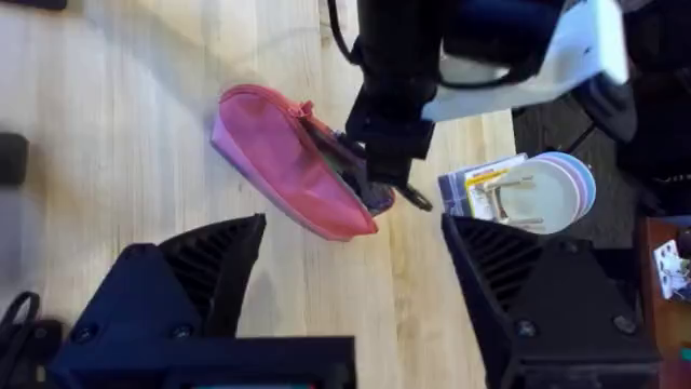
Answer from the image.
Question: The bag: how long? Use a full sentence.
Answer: End to end, the bag spans about 9.0 inches.

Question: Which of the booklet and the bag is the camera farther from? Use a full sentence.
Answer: When the booklet and the bag are compared by camera distance, the farther is the booklet.

